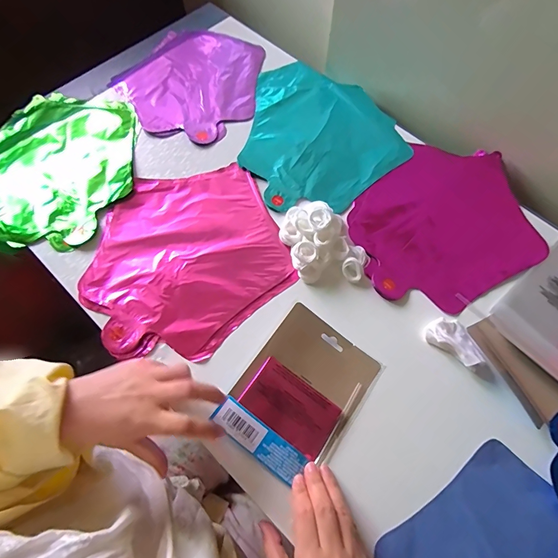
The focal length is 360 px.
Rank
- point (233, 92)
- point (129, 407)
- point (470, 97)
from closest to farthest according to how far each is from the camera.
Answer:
point (129, 407) < point (233, 92) < point (470, 97)

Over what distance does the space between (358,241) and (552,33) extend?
1.622 ft

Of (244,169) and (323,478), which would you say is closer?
(323,478)

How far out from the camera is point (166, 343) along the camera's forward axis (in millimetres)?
402

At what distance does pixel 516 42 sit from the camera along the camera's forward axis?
0.584 meters

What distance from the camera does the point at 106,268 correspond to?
0.437 meters

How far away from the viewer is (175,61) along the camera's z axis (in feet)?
1.949

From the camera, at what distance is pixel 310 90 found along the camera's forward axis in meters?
0.572

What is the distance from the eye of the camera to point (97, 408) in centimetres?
31.9

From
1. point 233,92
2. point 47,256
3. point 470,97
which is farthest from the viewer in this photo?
point 470,97

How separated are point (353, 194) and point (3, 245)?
1.459 feet

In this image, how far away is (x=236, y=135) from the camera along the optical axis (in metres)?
0.529

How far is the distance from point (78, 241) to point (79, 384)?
19.1 centimetres

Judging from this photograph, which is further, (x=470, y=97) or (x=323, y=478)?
(x=470, y=97)

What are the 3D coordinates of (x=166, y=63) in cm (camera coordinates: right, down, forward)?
(-18.7, -36.0, 60.3)

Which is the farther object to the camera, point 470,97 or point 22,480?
point 470,97

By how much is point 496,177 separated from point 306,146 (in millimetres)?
267

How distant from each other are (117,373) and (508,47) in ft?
2.465

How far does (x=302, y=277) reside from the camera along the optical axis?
43.2 centimetres

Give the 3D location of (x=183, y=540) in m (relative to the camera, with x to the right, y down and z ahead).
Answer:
(-0.089, 0.244, 0.346)

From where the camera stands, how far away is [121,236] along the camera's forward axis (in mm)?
452

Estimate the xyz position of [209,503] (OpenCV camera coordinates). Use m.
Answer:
(-0.094, 0.305, 0.503)

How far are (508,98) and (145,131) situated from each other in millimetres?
609
